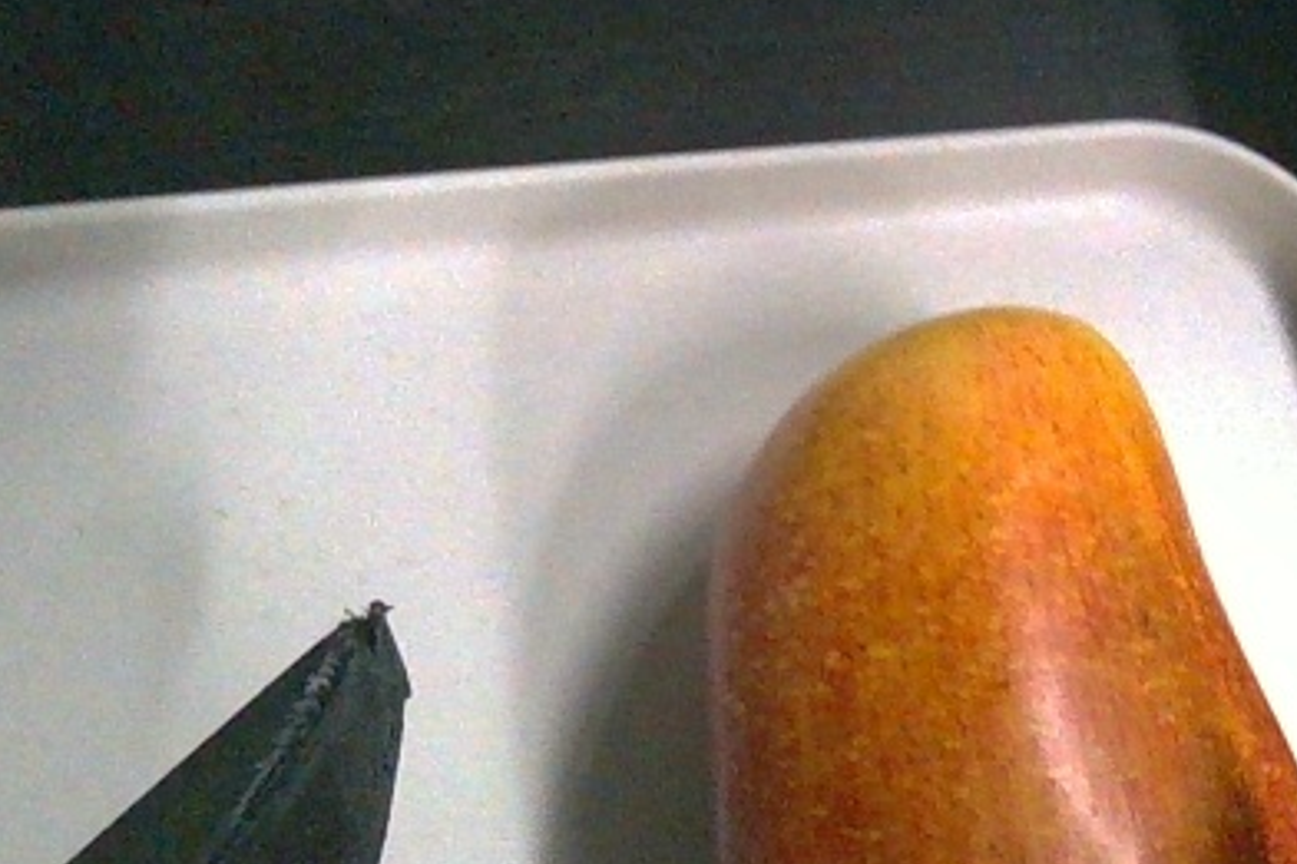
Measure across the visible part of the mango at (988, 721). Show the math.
Real size: about 5.3 cm
Edges: (716, 721), (1275, 721)
Size in pixels = 1275 - 716 = 559 px
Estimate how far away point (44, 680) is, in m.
0.162
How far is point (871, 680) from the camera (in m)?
0.117
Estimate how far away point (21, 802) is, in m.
0.157
